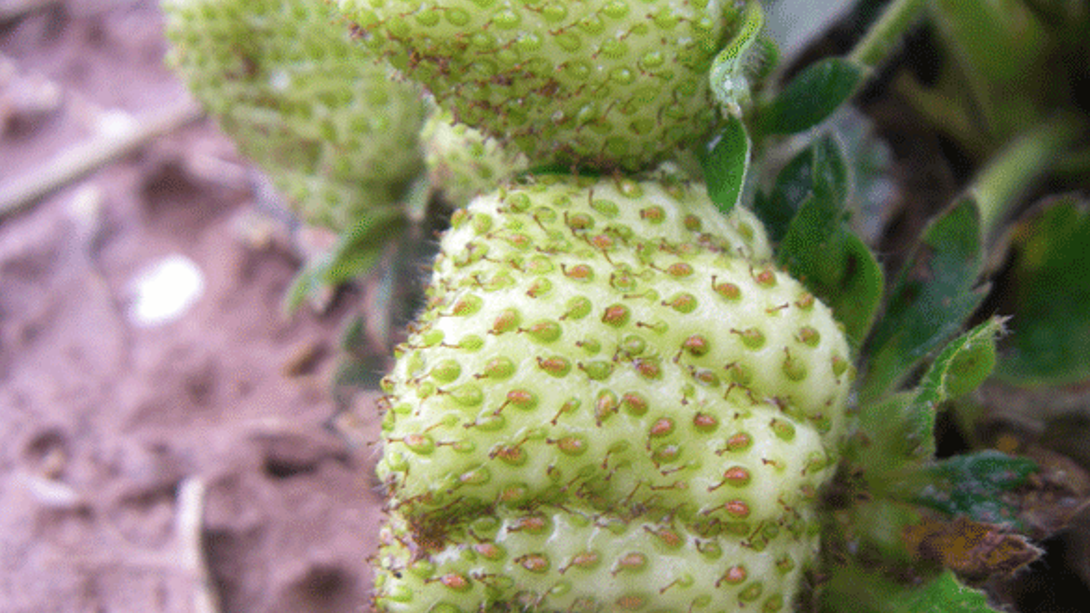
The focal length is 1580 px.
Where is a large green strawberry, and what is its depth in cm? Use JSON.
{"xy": [587, 494], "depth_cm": 8.4}
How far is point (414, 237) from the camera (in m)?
0.112
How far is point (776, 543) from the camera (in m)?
0.087
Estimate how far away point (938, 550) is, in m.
0.089
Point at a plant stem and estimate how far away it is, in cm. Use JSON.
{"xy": [1020, 168], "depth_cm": 11.8}
